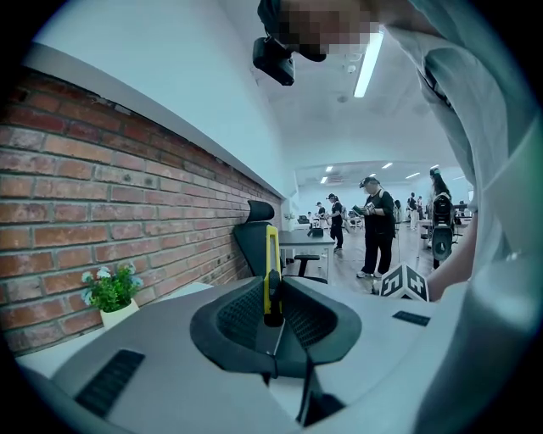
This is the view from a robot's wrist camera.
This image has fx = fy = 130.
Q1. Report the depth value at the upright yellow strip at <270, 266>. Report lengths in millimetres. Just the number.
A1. 116

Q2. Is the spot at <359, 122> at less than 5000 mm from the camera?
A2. yes

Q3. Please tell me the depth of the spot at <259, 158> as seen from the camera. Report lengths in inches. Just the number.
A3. 48.7

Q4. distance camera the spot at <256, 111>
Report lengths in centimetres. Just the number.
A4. 127.3

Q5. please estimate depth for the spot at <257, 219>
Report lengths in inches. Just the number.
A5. 42.1

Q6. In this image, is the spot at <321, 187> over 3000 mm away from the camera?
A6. yes

